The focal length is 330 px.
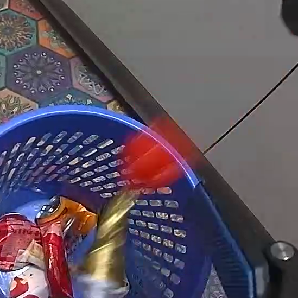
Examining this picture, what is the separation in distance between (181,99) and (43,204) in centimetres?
27.4

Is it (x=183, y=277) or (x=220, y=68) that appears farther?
(x=220, y=68)

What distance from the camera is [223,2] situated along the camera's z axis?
0.378 meters

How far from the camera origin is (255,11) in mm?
356

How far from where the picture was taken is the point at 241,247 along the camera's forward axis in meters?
0.089

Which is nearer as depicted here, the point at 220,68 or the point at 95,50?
the point at 220,68

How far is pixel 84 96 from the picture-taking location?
2.094 feet

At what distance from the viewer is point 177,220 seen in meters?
0.376

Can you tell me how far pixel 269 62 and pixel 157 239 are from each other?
0.849ft

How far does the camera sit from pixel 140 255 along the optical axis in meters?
0.443

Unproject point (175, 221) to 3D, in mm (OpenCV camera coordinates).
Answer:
(32, 84, 377)

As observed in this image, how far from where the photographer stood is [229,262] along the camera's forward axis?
9.2 centimetres

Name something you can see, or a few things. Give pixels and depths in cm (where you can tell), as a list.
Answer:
- gold packet (108, 236)
- red snack wrappers (56, 266): 44.1 cm

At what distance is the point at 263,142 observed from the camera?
0.458m

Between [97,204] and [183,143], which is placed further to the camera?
[183,143]

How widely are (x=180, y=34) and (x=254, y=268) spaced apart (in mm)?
419

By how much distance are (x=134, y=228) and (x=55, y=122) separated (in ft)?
0.660

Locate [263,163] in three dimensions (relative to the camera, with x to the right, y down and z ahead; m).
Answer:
(0.172, 0.026, 0.478)
